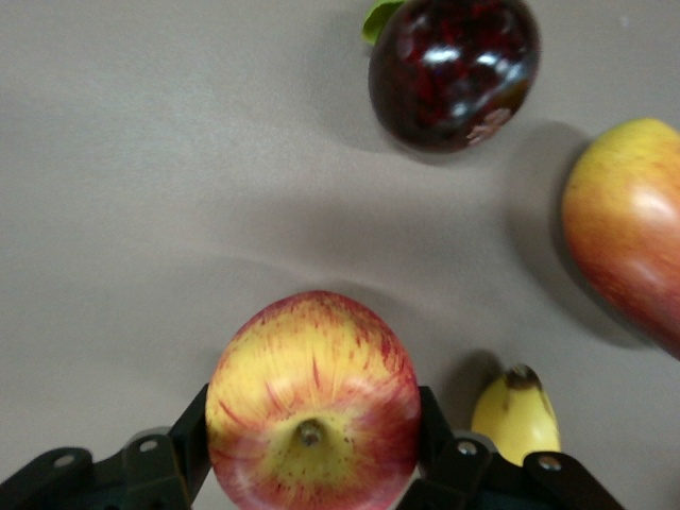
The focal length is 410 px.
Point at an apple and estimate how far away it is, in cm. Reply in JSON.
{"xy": [312, 401], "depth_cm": 12.3}
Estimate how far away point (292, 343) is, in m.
0.13
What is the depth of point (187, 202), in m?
0.19
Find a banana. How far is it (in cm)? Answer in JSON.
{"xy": [513, 413], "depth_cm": 17.8}
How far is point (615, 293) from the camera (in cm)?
16.8
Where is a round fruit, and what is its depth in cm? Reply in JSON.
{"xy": [454, 68], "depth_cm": 13.7}
